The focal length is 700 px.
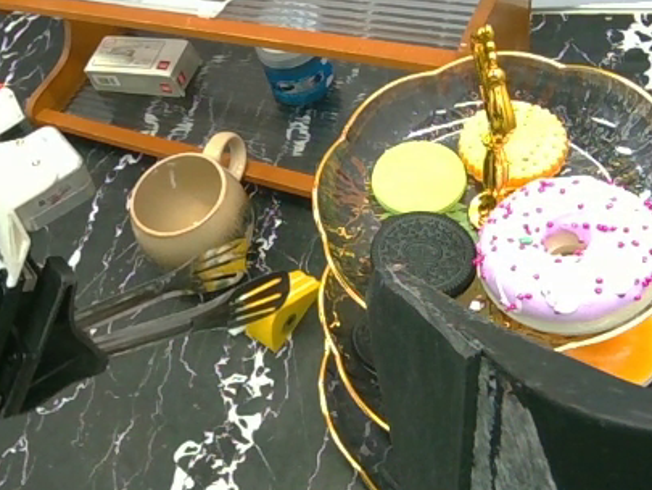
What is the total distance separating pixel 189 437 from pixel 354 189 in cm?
28.7

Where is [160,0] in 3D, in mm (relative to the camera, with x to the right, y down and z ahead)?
(-146, -216, 591)

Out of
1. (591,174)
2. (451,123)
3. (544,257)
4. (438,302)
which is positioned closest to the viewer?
(438,302)

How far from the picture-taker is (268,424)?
0.54 meters

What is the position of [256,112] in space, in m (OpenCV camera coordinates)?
(-0.072, -0.137, 0.713)

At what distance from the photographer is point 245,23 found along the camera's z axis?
1.811 feet

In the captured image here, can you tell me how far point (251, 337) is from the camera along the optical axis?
22.70 inches

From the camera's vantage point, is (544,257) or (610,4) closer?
(544,257)

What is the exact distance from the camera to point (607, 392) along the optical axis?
0.09m

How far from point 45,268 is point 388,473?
280mm

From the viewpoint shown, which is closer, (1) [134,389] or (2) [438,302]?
(2) [438,302]

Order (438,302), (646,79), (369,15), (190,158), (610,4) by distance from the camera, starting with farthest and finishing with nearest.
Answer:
(610,4) > (646,79) > (190,158) > (369,15) > (438,302)

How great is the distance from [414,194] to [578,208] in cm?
7.5

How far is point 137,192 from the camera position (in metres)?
0.57

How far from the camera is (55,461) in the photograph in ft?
1.80

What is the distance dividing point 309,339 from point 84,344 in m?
0.21

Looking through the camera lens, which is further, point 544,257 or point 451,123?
point 451,123

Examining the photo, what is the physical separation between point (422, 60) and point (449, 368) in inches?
16.38

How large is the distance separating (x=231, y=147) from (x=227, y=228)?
0.320ft

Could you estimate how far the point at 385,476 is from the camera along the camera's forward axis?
0.50 metres

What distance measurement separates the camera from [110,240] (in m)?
0.66

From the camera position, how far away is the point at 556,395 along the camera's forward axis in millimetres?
84

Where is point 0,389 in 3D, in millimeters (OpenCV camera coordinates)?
(-177, 79, 361)
